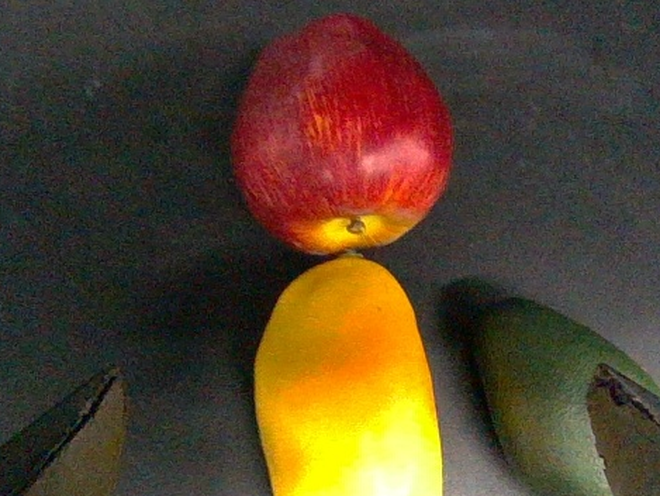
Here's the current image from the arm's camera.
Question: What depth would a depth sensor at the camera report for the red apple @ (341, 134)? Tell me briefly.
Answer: 17.0 centimetres.

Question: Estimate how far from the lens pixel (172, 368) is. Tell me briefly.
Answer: About 21.0 centimetres.

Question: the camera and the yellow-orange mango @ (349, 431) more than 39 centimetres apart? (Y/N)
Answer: N

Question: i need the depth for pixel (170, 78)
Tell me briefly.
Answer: Maybe 23.8 centimetres.

